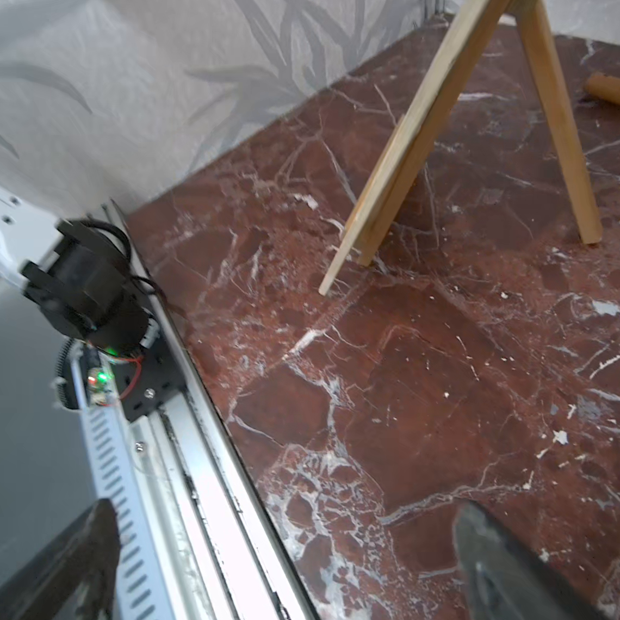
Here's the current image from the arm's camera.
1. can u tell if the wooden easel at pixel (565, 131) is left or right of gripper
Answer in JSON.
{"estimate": "right"}
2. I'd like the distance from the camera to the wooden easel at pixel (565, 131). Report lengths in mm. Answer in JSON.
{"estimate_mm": 298}
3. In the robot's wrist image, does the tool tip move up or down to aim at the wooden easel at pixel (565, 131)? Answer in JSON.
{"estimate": "up"}
